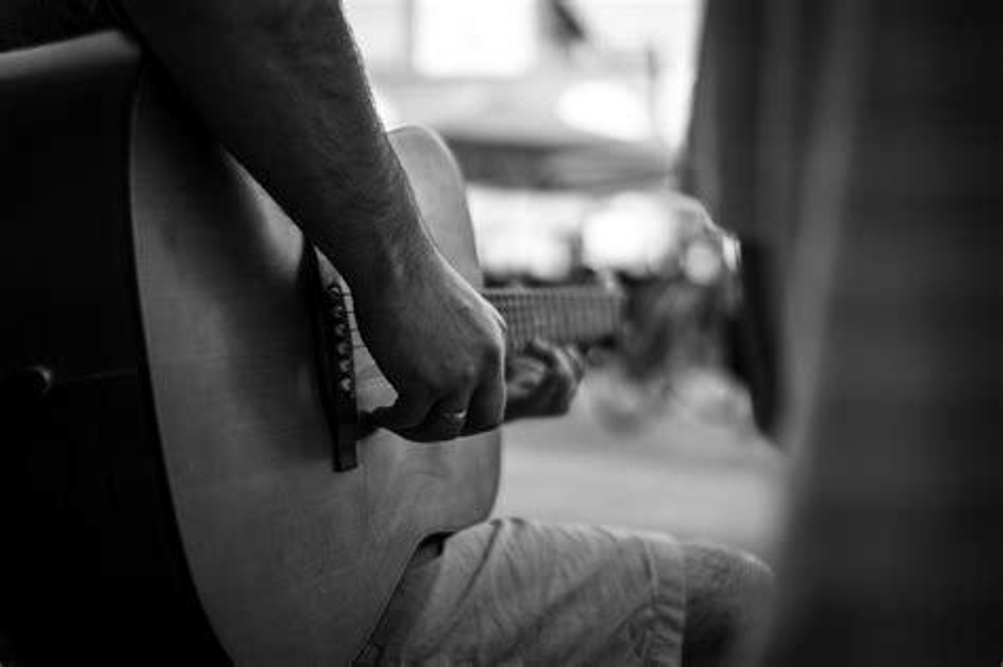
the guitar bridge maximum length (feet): 0.5
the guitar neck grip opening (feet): 0.2
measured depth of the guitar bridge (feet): 4.0
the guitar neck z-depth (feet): 5.8
